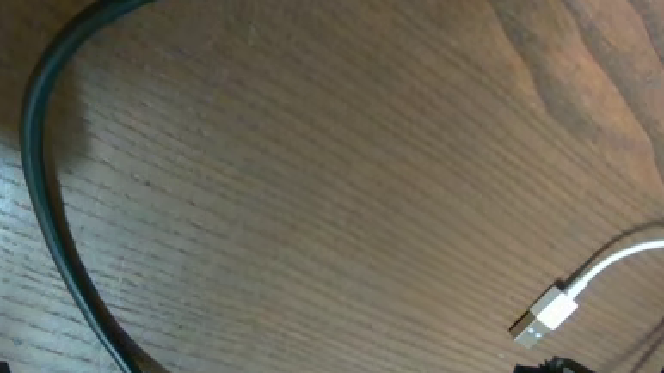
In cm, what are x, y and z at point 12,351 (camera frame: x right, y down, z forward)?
(-8.9, 4.6, 14.5)

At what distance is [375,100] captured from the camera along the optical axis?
0.15m

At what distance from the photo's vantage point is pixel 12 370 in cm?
14.8

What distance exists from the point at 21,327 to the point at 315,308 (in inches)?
3.47

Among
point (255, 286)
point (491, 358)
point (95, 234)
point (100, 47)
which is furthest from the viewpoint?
point (491, 358)

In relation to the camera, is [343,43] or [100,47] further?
[343,43]

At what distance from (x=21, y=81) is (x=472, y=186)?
0.13 metres

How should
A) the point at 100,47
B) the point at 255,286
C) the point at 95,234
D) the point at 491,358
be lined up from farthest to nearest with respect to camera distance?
1. the point at 491,358
2. the point at 255,286
3. the point at 95,234
4. the point at 100,47

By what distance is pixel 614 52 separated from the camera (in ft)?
0.59

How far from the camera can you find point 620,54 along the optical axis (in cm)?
18.1

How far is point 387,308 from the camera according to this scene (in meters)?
0.20

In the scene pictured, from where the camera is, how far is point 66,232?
136 mm

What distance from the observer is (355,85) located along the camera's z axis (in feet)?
0.49

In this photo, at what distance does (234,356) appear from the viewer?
178 mm

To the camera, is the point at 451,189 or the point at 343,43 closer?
the point at 343,43

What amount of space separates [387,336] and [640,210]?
10.7 centimetres

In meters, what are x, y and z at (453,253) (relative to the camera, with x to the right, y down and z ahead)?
(0.040, 0.023, 0.195)

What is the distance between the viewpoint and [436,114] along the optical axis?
164mm

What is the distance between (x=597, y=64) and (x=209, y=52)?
119 mm

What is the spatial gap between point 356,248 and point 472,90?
58 mm

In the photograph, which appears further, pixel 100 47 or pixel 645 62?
pixel 645 62

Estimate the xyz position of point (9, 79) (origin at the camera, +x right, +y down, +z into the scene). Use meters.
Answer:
(-0.070, -0.023, 0.114)

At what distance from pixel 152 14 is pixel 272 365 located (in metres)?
0.12
